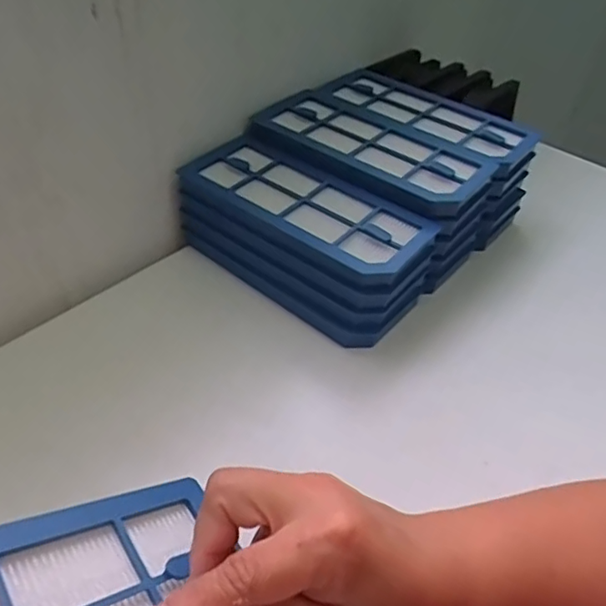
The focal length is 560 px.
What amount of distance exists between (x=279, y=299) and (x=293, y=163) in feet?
0.41

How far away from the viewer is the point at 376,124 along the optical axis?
0.51m

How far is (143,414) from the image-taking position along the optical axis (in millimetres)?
609

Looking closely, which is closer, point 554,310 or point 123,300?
point 123,300

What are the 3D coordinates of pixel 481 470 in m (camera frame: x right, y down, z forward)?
(0.297, 0.279, 0.924)

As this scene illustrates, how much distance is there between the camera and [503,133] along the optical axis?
0.51m

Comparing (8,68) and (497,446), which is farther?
(497,446)

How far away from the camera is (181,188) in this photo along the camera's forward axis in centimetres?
47.5

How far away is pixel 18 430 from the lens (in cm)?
58.4

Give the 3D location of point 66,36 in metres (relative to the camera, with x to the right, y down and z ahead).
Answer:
(-0.149, -0.168, 0.350)

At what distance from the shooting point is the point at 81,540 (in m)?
0.23

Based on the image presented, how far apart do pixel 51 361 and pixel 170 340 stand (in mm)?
125

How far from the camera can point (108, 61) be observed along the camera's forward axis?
0.38m

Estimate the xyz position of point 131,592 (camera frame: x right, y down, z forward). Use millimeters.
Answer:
(-69, 117, 225)

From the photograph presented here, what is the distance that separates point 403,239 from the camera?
427mm

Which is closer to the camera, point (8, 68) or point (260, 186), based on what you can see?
point (8, 68)

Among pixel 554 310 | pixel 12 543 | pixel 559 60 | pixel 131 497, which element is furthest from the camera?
pixel 554 310

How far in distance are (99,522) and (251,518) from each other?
0.246ft

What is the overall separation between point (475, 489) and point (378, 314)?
635 mm

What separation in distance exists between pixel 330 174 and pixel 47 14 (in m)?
0.23

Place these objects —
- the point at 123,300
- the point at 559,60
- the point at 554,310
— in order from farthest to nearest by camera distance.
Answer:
the point at 554,310 → the point at 123,300 → the point at 559,60

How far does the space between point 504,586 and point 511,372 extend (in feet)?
2.15

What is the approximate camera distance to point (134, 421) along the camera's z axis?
608mm
